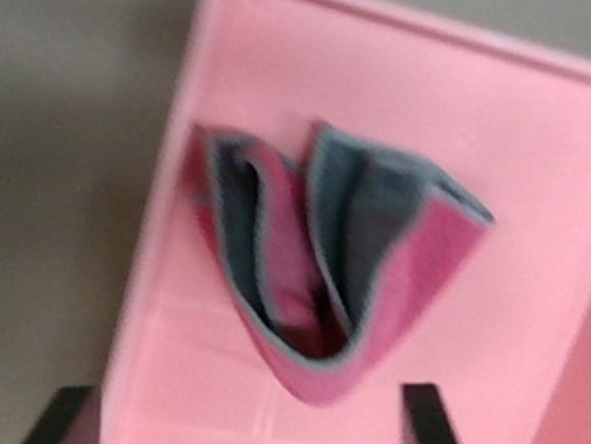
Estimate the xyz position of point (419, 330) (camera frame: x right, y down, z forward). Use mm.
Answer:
(65, 56, 430)

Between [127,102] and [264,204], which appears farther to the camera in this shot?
[127,102]

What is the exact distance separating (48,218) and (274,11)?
0.15m

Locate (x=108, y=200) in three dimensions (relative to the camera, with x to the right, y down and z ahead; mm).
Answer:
(-91, -11, 394)

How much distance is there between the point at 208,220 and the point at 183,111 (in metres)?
0.11

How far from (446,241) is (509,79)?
3.38 inches

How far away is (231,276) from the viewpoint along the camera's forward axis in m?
0.33

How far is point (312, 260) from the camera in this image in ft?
1.21

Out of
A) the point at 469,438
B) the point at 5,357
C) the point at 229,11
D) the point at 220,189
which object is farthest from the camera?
the point at 469,438

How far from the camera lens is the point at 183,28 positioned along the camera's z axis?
0.36 m

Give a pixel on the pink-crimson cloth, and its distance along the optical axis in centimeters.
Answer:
(341, 256), 37.6 centimeters

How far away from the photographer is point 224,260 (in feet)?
1.08

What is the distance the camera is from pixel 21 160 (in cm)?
38.4

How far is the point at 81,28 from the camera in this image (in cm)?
36.2

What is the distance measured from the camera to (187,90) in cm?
28.1

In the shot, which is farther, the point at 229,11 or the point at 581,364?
the point at 581,364

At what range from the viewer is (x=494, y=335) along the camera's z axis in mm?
435

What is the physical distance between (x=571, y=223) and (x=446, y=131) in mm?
85
